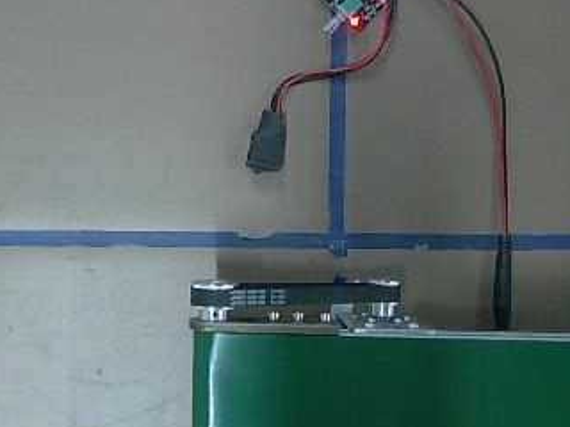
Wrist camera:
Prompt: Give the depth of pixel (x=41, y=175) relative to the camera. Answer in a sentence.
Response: Pixel (x=41, y=175) is at a depth of 51.4 centimetres.

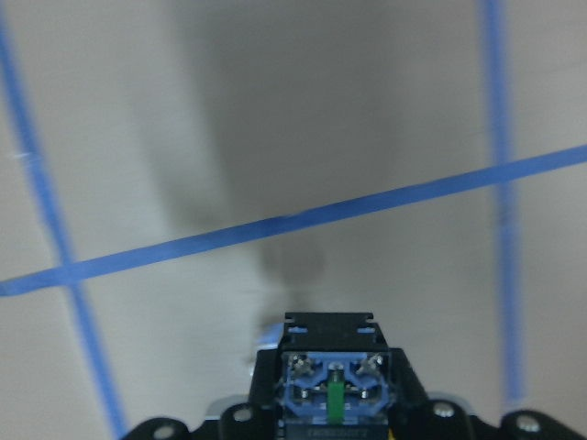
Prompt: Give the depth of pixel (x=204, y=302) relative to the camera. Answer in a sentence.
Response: Pixel (x=204, y=302) is at a depth of 24.3 centimetres.

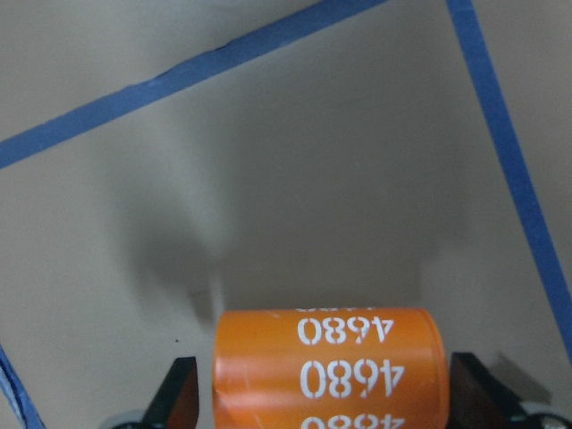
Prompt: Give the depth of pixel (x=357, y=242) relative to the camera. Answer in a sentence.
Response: Pixel (x=357, y=242) is at a depth of 18.2 centimetres.

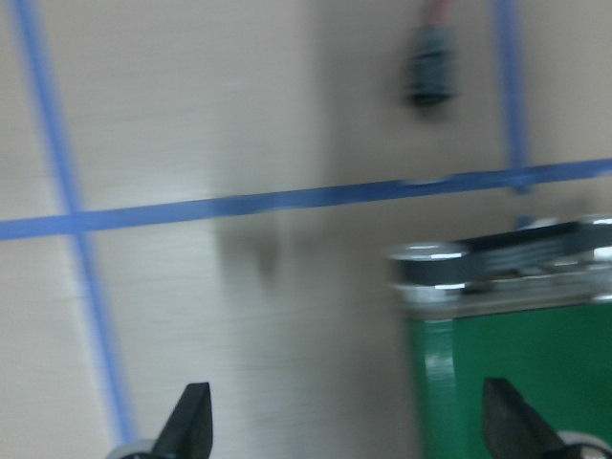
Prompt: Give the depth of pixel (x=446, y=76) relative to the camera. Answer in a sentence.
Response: Pixel (x=446, y=76) is at a depth of 22.9 centimetres.

